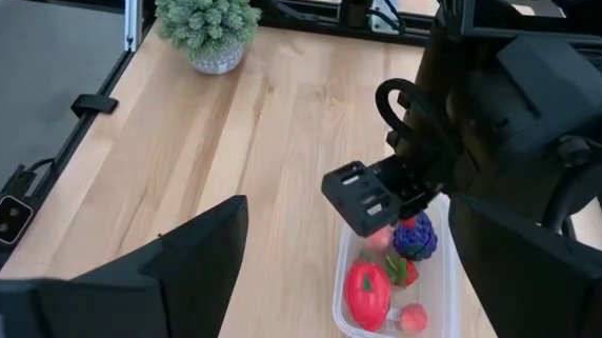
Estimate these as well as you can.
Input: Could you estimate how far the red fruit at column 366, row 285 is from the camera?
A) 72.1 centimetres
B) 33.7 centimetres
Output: B) 33.7 centimetres
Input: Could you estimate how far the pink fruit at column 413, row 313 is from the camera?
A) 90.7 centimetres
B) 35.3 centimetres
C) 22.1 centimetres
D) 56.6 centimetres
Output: B) 35.3 centimetres
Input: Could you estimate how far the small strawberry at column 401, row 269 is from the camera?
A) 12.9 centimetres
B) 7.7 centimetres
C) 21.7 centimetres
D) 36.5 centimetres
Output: D) 36.5 centimetres
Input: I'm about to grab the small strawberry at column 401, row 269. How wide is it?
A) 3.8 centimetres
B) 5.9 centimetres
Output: A) 3.8 centimetres
